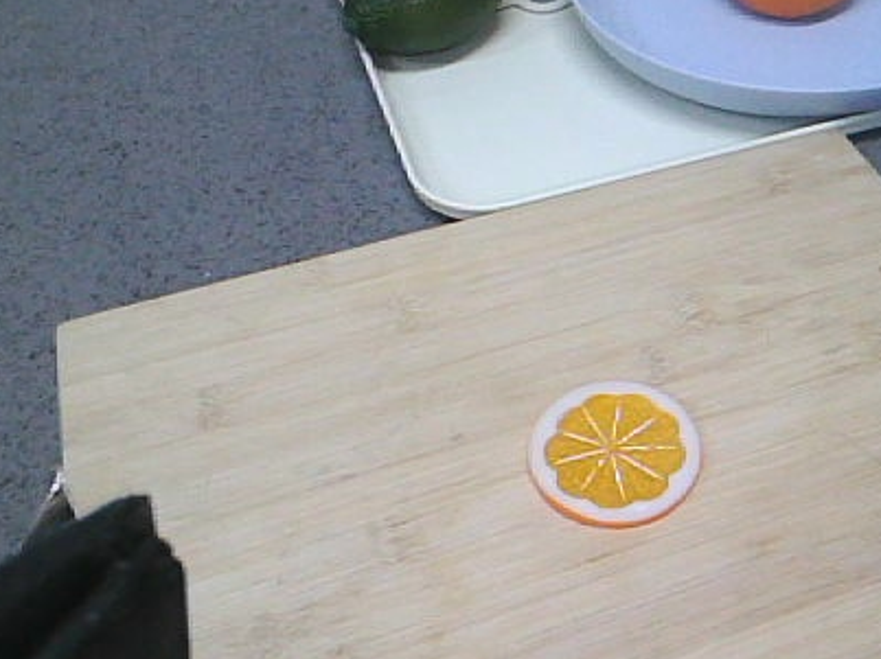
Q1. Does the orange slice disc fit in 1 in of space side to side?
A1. nope

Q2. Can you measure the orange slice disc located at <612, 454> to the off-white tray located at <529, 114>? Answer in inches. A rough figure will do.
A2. 8 in

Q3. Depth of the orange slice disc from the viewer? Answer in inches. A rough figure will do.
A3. 14 in

